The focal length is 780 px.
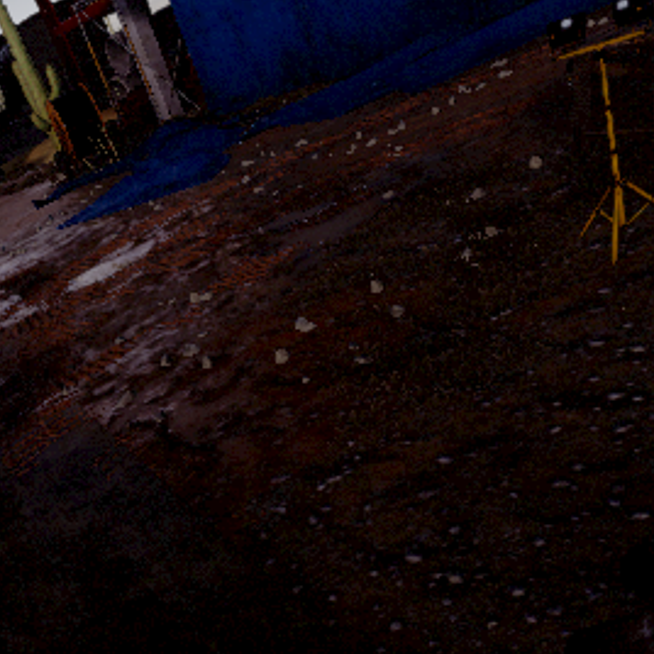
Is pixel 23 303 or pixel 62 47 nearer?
pixel 23 303

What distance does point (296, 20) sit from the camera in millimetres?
19700

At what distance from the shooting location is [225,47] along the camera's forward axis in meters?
21.2

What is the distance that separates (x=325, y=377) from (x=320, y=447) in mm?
957

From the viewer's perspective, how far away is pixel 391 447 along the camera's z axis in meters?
4.61

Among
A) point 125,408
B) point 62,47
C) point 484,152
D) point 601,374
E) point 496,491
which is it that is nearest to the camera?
point 496,491

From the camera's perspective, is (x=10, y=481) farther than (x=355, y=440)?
Yes

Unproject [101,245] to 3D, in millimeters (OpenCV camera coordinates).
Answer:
(-3973, -1381, 13636)

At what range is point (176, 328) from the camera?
7.85 metres

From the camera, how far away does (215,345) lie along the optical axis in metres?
7.05

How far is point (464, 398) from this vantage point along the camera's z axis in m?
4.85

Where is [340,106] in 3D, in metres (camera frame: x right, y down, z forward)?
(0.09, -3.92, 15.78)

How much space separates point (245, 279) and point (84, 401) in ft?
7.78

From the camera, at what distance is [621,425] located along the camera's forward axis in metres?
4.22

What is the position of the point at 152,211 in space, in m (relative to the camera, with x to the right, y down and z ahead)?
(-3.12, -1.96, 13.99)

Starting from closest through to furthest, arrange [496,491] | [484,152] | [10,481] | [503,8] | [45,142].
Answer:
[496,491]
[10,481]
[484,152]
[503,8]
[45,142]

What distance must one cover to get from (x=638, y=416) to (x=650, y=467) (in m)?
0.41

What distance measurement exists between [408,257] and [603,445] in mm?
3420

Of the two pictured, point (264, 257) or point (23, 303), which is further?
point (23, 303)

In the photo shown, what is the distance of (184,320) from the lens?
313 inches

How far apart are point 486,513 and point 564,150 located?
5.62 metres

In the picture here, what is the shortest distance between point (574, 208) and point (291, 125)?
10073 mm

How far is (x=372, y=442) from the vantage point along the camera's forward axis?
4.73m
